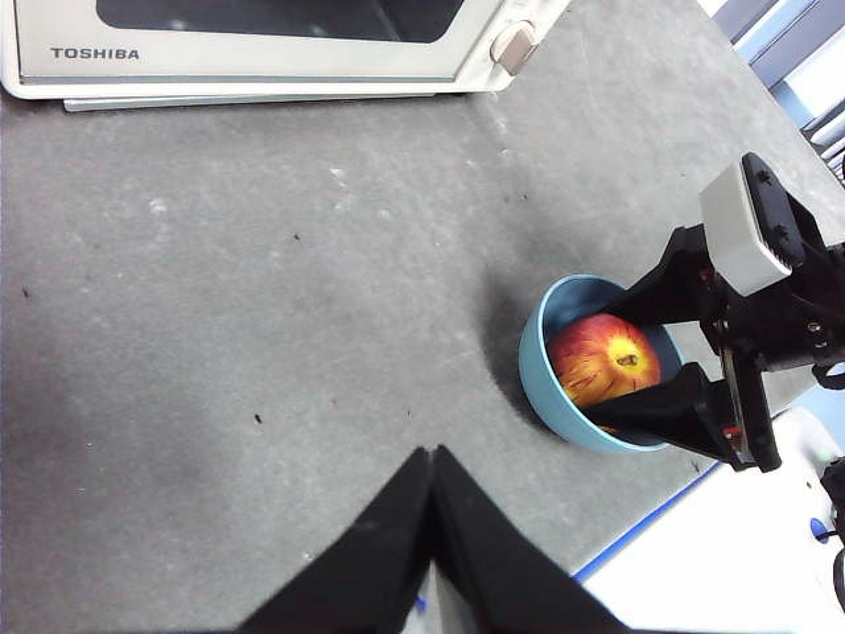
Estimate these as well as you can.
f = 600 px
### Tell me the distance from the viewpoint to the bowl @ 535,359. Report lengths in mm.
359

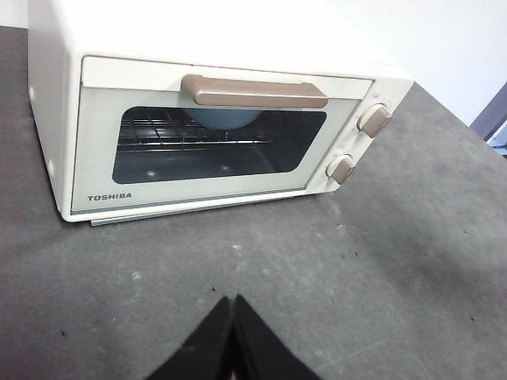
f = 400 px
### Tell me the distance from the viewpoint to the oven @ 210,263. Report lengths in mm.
437

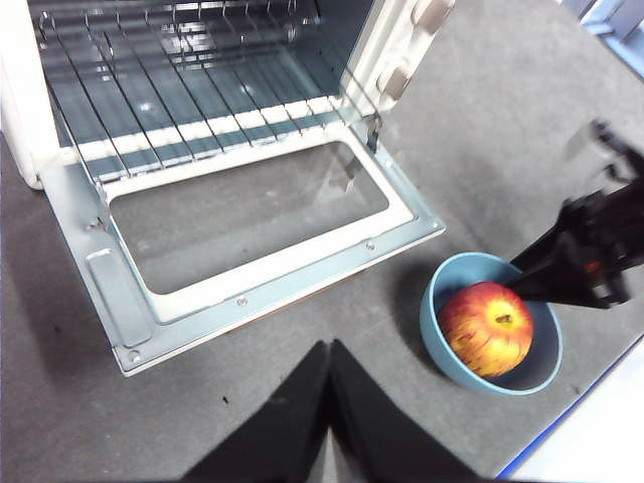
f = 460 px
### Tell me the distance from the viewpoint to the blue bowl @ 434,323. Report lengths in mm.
347

